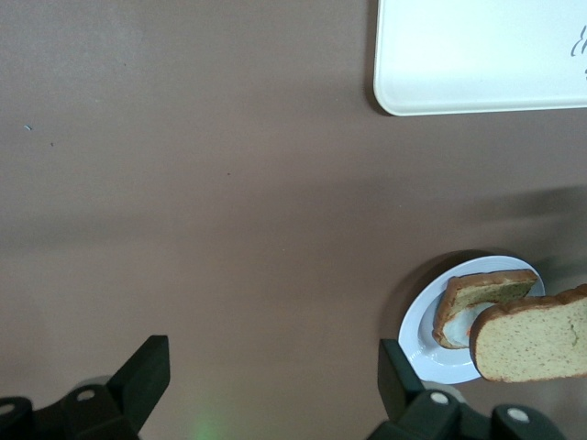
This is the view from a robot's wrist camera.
### How far do the fingertips need to slide left or right to match up with the plate at pixel x=438, y=364 in cm?
right 21.9 cm

### how far do I still have to push forward to be even with the plate at pixel x=438, y=364
[cm]
about 34.2 cm

### wrist camera vertical offset from the gripper axis to the plate at pixel x=438, y=364
[cm]
down 17.5 cm

